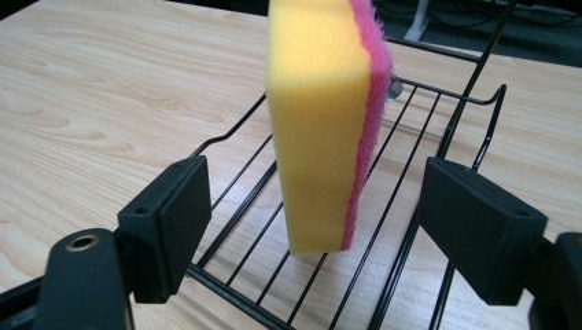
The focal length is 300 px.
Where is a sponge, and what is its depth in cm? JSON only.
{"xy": [328, 54], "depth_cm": 7.2}
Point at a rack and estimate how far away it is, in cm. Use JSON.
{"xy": [330, 292], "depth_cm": 17.4}
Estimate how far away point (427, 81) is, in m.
0.28
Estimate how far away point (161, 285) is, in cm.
6.9
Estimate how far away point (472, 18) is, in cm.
148.3
